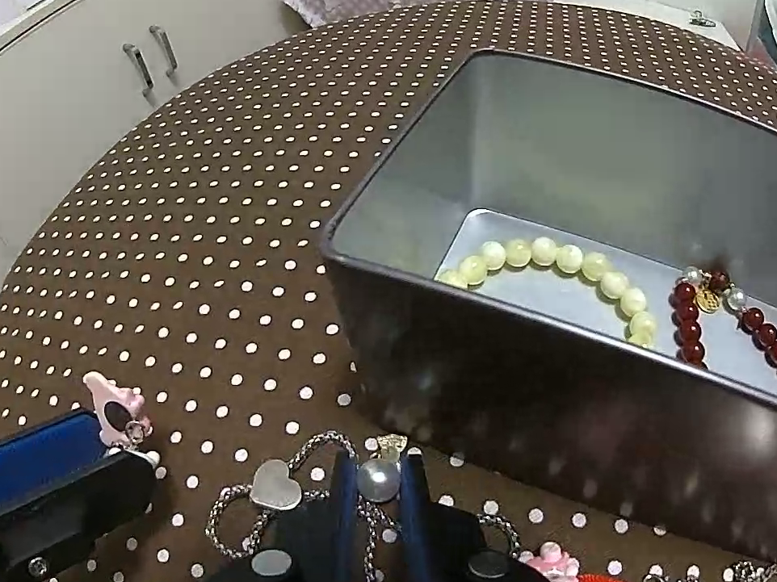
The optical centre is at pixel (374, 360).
<question>Determine the 3D coordinates of the pearl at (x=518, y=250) in the camera frame, defined as x forward, y right, z down, and express them in mm.</question>
<answer>(157, 47, -31)</answer>
<question>Relative to the camera, what is the 3D location of the pink charm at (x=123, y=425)? Give three values in mm along the axes x forward, y right, z down.</question>
<answer>(120, -67, 21)</answer>
<question>From the gripper camera's point of view, where exactly is the heart pendant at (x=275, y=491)? Please answer with x, y, z in mm using the axes x forward, y right, z down.</question>
<answer>(126, -26, 38)</answer>
